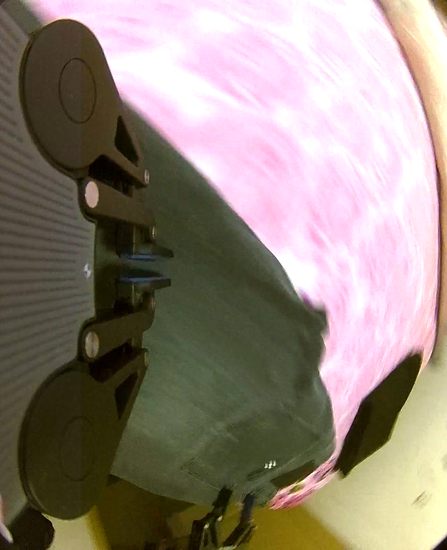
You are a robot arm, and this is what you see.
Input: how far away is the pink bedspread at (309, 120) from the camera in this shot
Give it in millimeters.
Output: 194 millimetres.
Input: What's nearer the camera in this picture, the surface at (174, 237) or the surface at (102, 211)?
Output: the surface at (102, 211)
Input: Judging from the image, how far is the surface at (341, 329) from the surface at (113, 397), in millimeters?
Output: About 314 millimetres, straight-line.
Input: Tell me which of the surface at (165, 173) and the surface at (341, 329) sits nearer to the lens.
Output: The surface at (165, 173) is the nearer one.
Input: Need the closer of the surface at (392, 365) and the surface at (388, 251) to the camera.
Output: The surface at (388, 251) is the nearer one.
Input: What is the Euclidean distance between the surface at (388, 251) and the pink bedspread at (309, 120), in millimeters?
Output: Straight line: 240 millimetres.
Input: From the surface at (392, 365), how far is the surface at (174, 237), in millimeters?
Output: Roughly 608 millimetres.
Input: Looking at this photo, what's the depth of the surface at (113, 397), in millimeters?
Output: It's about 66 millimetres away.
